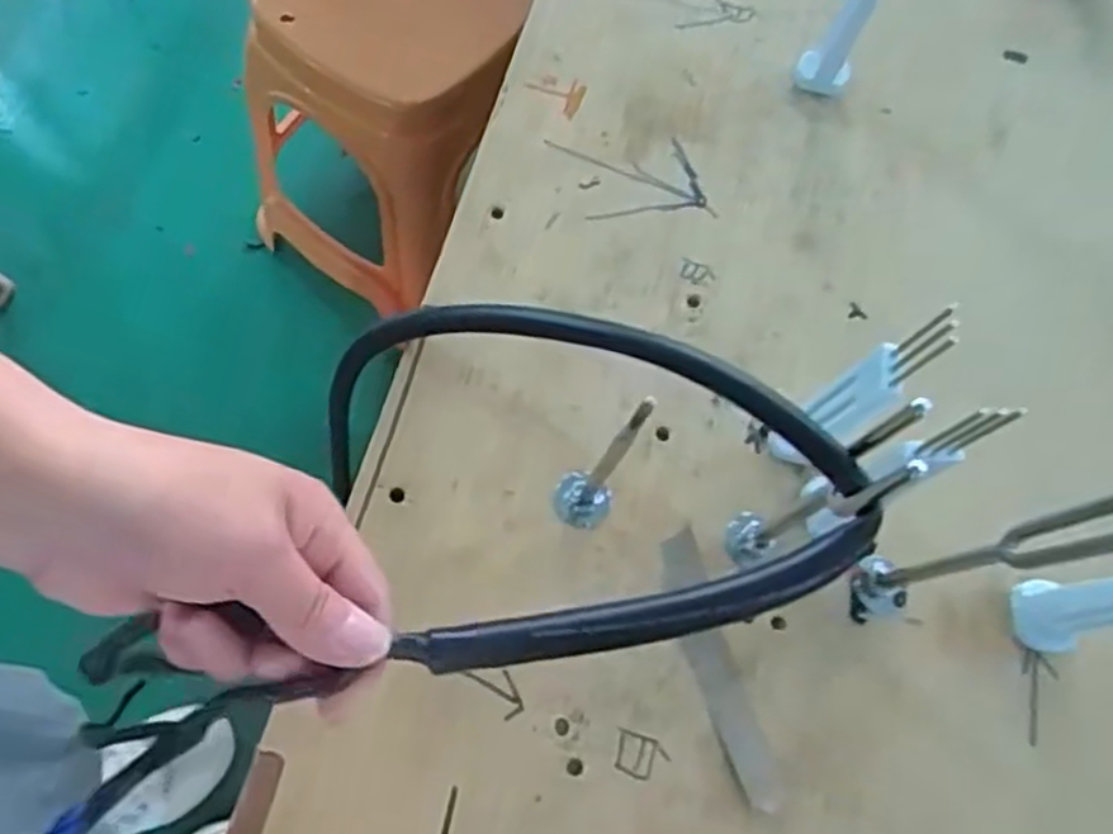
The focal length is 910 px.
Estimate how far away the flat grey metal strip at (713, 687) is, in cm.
39.2
